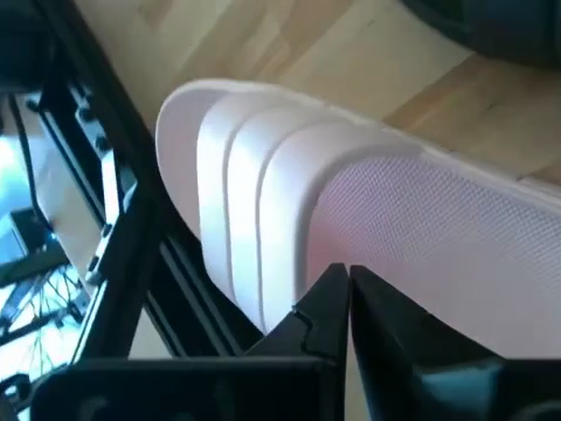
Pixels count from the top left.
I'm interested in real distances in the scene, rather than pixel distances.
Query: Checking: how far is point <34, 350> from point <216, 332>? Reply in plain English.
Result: Estimated: 217.2cm.
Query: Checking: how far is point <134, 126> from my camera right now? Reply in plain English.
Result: Estimated at 24.1cm.
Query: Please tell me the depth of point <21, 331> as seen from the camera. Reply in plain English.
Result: Close to 191.0cm.
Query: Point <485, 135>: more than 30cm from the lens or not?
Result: No.
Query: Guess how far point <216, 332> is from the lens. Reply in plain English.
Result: Approximately 24.4cm.
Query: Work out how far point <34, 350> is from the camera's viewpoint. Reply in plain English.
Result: Point <34, 350> sits about 196.4cm away.
